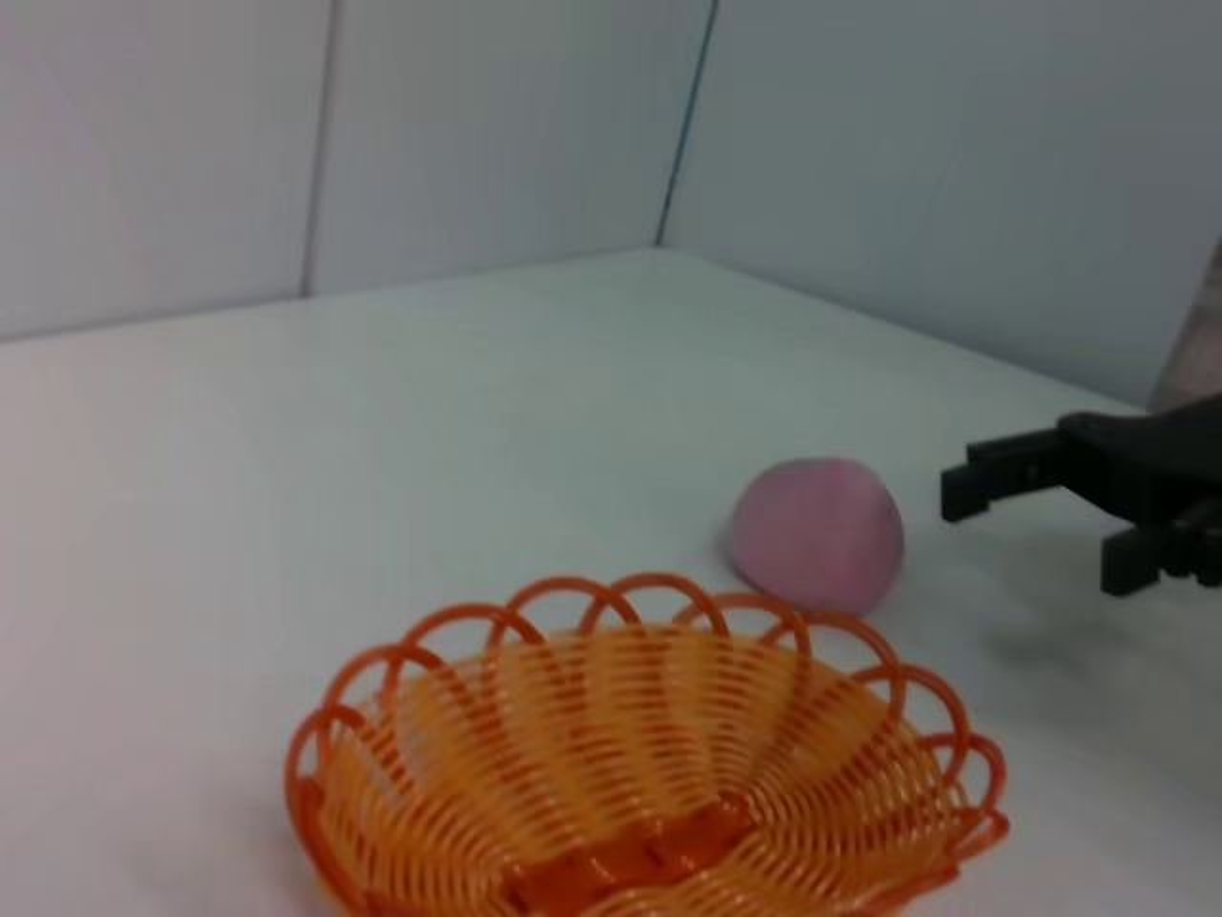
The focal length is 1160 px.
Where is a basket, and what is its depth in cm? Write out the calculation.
Pixel: (684, 765)
Endpoints: (291, 745), (995, 745)
Apparent size = 995 - 291 = 704 px
Actual size: about 16.7 cm
Depth = focal length * actual size / apparent size = 1160 * 16.7 / 704 = 27.5 cm
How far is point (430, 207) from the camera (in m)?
0.644
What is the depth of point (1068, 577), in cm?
48.7
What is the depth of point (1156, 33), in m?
0.711
